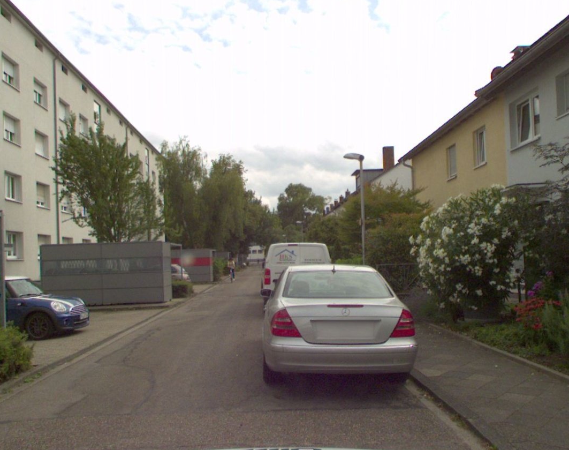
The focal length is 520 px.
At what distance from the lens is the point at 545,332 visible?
21.8ft

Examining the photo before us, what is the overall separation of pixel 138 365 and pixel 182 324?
463 centimetres

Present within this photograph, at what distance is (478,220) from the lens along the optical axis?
9275 mm

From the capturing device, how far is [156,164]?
59209 mm

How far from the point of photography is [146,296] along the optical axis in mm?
18880

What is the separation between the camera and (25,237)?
1021 inches

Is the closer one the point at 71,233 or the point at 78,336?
the point at 78,336

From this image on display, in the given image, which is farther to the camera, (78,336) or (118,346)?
(78,336)

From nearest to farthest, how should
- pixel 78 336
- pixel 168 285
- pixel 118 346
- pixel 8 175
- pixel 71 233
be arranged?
pixel 118 346 < pixel 78 336 < pixel 168 285 < pixel 8 175 < pixel 71 233

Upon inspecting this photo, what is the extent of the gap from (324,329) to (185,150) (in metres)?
45.6

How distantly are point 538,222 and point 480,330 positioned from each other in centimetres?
199

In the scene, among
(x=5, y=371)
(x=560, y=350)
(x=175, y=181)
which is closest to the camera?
(x=560, y=350)

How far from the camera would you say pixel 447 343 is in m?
8.39

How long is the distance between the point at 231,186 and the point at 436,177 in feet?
96.5

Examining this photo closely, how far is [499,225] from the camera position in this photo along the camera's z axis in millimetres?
9046

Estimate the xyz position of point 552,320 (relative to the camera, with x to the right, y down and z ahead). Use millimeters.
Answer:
(3268, 1170, 6400)

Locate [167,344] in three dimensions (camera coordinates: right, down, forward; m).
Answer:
(-2.20, 2.21, 9.51)

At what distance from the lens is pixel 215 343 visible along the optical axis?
30.5 ft

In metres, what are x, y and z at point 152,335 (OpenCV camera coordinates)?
(-2.84, 2.34, 10.95)

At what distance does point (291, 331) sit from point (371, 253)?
10014 mm

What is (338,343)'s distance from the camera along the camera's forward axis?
18.1ft

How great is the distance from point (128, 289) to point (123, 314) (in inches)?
105

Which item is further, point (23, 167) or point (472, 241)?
point (23, 167)
